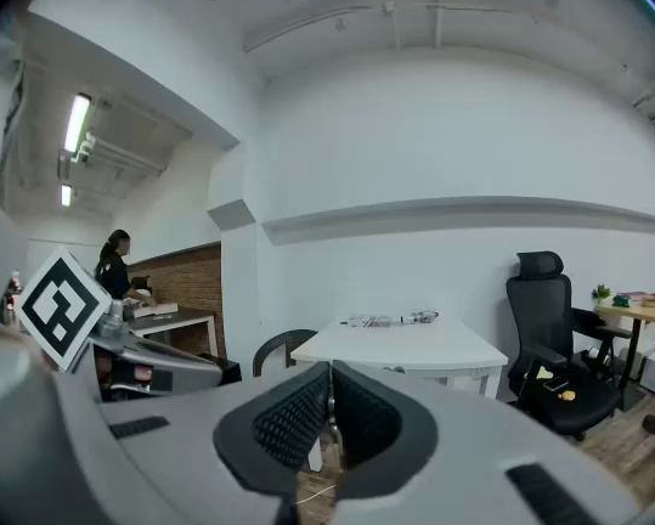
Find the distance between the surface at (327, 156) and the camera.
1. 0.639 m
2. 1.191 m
2.
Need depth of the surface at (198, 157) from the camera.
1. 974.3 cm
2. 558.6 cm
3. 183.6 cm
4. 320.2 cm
3.
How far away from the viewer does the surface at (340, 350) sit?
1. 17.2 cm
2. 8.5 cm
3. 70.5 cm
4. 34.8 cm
3.
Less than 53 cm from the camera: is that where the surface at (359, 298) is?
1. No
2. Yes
1.
